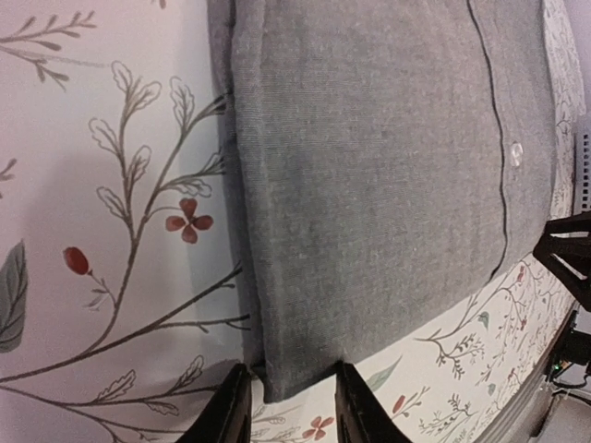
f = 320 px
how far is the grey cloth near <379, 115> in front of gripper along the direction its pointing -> Something like 4.0 cm.
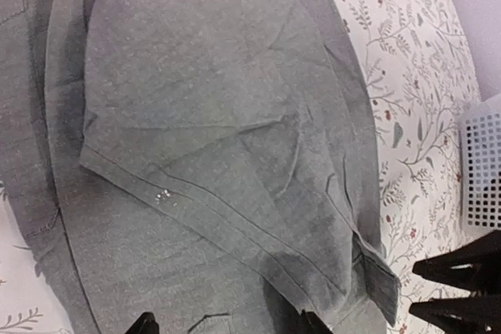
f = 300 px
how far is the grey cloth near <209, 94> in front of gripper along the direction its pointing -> Something like 9.5 cm.
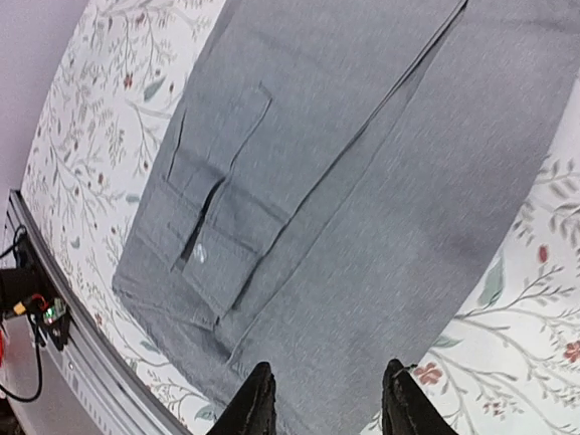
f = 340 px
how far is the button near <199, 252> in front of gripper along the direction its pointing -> Something like 13.0 cm.
